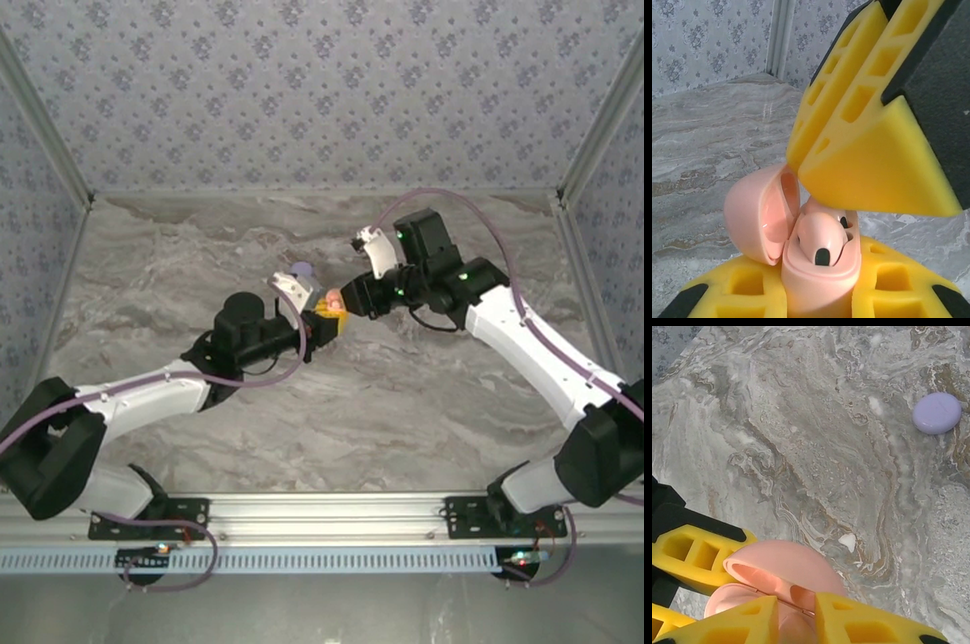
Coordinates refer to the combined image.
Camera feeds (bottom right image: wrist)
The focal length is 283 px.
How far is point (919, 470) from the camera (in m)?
0.316
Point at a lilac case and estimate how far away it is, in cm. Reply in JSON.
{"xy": [937, 412], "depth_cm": 30.9}
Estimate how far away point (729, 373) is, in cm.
49.9
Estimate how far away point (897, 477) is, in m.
0.323
